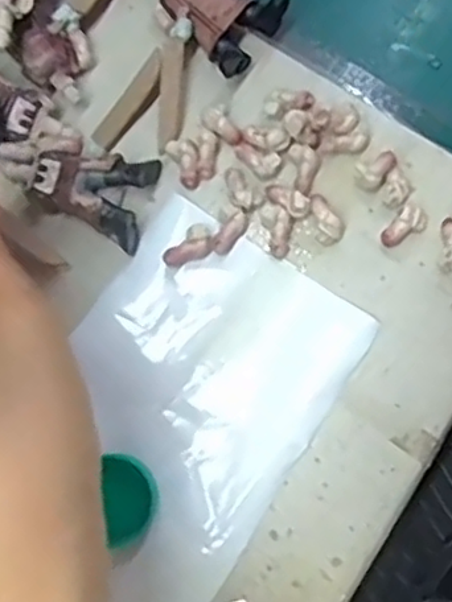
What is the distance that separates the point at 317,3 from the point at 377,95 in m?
0.049

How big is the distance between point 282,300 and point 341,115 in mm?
77

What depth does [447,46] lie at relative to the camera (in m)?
0.307

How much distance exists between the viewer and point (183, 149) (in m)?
0.299

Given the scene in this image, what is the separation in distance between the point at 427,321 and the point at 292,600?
114mm

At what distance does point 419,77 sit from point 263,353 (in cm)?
13.2

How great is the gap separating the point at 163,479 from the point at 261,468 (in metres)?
0.037

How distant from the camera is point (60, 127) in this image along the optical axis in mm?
304

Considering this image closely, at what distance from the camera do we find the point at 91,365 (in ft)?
0.968

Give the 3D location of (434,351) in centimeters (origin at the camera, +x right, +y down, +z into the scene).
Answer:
(8.0, 1.9, 29.0)

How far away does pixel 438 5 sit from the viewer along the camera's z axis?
0.310 m

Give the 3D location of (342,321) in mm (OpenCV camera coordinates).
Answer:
(45, 8, 293)

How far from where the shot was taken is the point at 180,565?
286 mm

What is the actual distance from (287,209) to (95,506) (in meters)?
0.137

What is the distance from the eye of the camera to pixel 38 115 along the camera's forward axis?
0.299 metres

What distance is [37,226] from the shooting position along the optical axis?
30.7cm

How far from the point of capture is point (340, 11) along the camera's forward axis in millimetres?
313

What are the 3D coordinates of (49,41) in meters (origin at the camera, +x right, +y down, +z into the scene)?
(-0.071, -0.104, 0.300)
